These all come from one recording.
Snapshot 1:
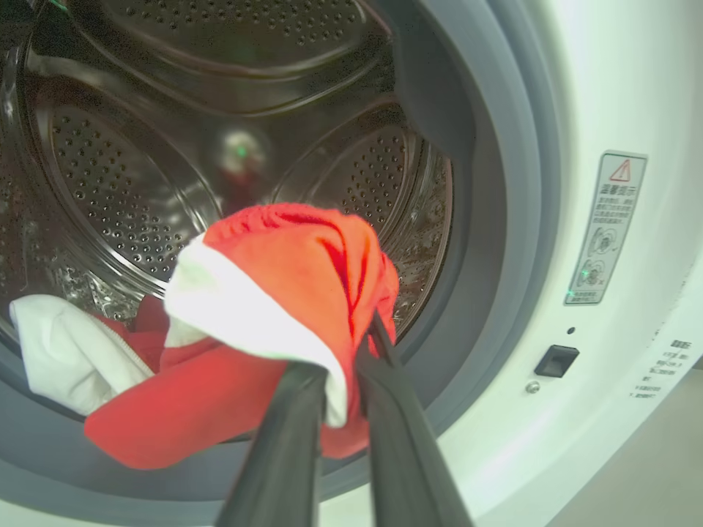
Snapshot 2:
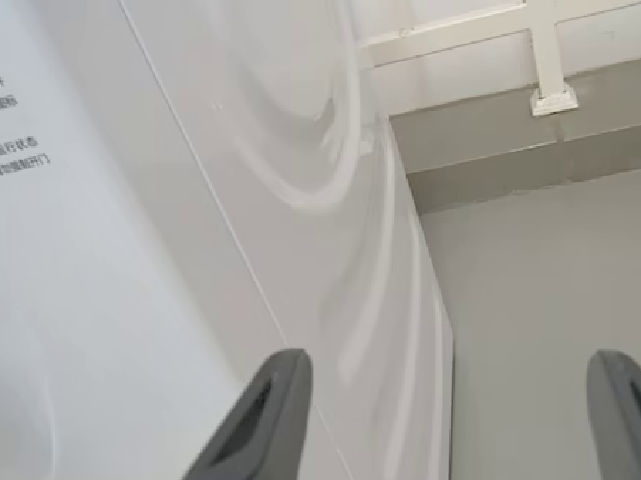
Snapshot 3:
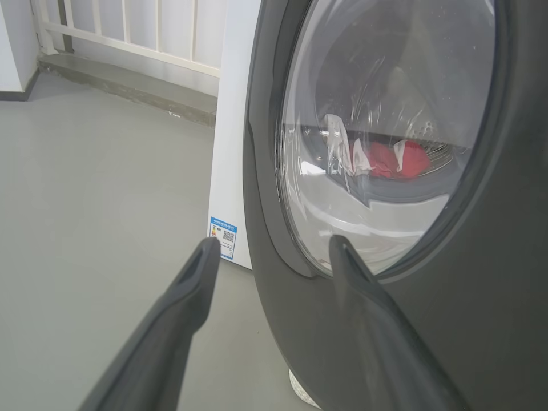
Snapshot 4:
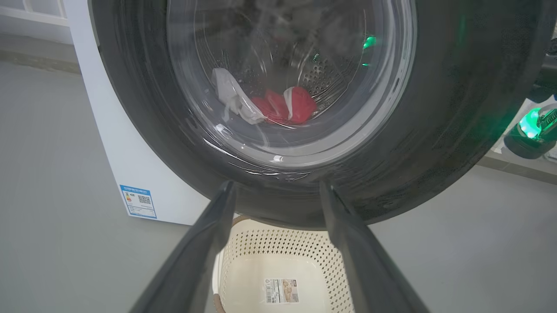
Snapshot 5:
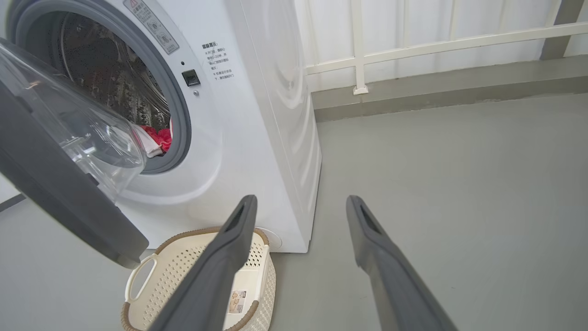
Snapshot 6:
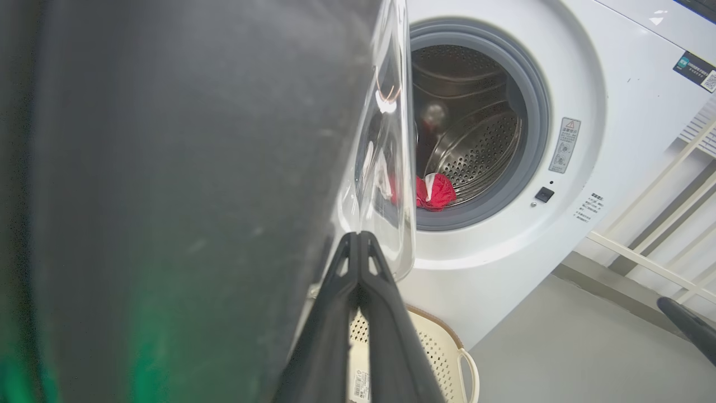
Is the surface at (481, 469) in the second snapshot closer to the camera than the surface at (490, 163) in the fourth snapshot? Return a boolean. true
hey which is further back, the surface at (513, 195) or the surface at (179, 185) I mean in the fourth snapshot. surface at (513, 195)
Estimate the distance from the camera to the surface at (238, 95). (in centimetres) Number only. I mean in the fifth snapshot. 32.6
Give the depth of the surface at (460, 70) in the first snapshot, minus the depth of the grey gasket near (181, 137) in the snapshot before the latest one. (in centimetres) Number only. -28.9
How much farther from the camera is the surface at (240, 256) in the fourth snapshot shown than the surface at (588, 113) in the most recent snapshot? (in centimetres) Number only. 13.6
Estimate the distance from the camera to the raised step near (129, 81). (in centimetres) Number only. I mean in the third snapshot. 121.4
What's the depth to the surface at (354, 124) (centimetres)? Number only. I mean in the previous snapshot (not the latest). 102.1
